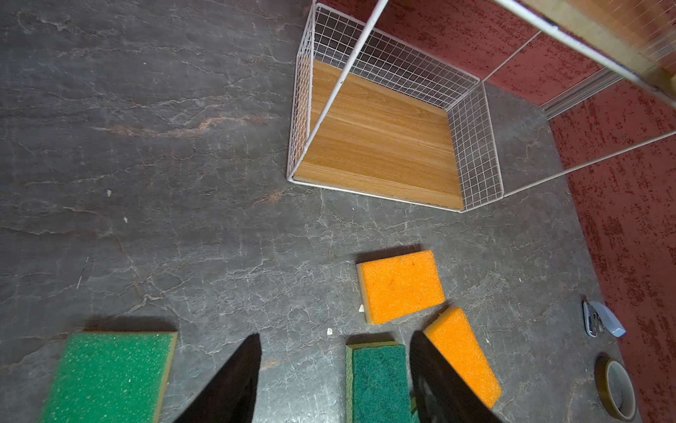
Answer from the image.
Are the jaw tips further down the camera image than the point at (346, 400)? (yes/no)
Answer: No.
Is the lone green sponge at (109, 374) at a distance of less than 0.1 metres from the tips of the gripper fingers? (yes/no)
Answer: no
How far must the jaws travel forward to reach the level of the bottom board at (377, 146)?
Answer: 30.1 centimetres more.
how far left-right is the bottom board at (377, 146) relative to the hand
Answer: That's 6.8 centimetres right.
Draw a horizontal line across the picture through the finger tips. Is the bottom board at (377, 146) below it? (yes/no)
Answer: No.
